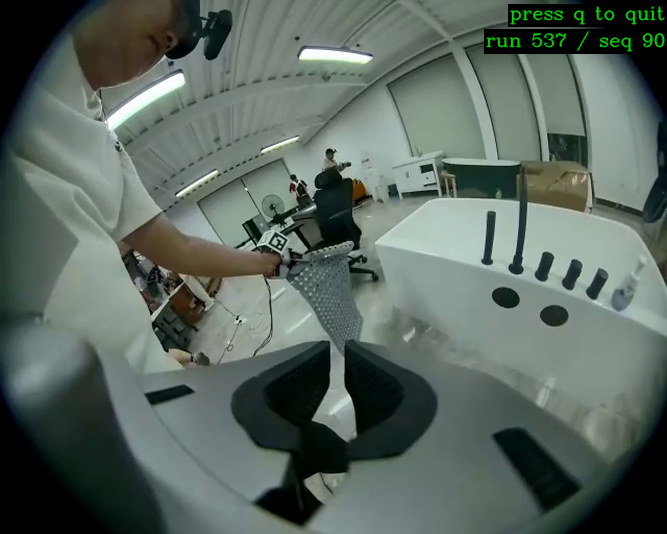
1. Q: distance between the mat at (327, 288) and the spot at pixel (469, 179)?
2.80 m.
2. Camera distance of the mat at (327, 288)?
0.68 m.
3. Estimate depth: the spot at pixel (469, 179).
1.85 m.
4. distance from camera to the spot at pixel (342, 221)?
1.43 m.
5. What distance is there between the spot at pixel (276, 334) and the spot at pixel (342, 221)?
1.26 m.
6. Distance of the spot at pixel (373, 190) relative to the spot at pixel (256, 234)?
3.40 m.
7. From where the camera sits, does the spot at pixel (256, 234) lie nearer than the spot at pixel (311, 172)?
Yes.
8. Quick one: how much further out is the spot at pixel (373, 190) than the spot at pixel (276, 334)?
2.41 m.
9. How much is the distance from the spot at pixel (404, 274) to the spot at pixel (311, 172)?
5.95 m.
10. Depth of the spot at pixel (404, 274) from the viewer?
0.85 m.
